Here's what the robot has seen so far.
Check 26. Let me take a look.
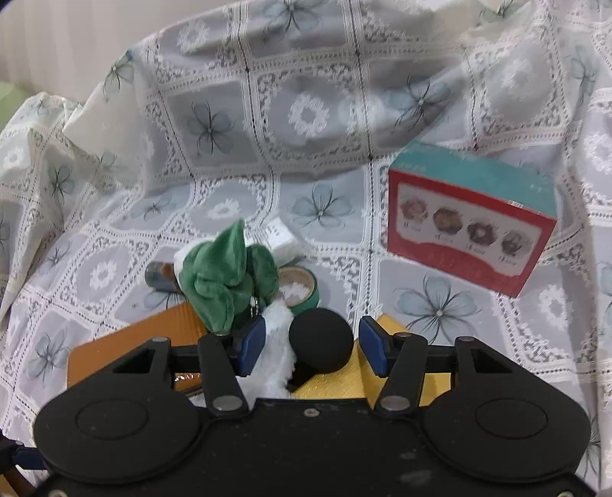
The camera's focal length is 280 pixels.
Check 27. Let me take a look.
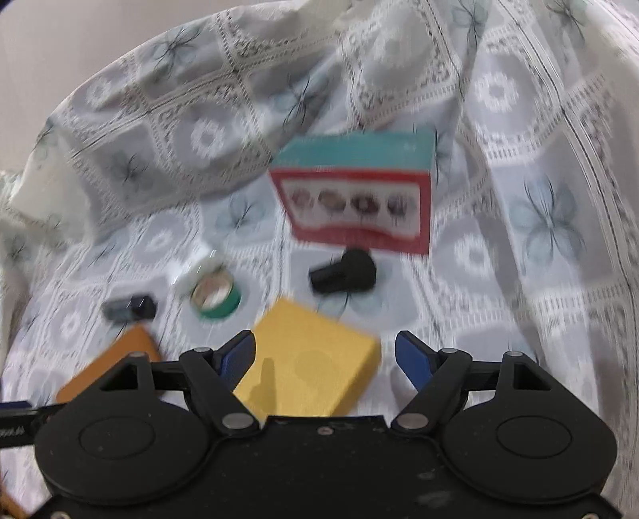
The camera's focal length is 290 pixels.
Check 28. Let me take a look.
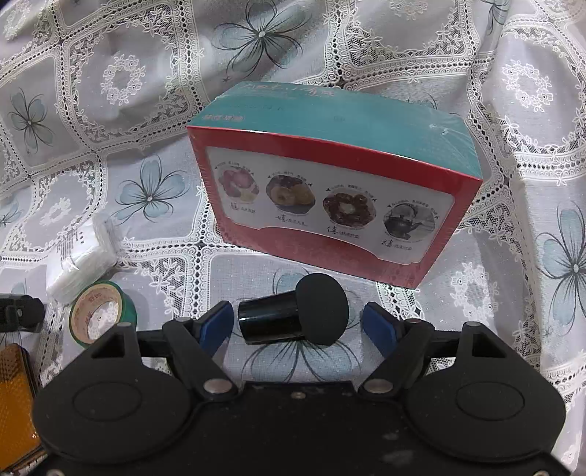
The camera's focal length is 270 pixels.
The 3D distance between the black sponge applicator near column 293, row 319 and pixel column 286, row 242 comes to 51 mm.
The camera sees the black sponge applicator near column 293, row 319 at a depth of 131 mm.
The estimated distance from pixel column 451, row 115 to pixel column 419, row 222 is 67 mm.
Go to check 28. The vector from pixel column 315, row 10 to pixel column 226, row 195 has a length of 157 mm.
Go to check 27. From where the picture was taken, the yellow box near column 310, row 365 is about 178 mm away.
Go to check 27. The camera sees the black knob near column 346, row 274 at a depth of 243 mm.
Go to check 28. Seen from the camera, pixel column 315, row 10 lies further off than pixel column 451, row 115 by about 27 mm.
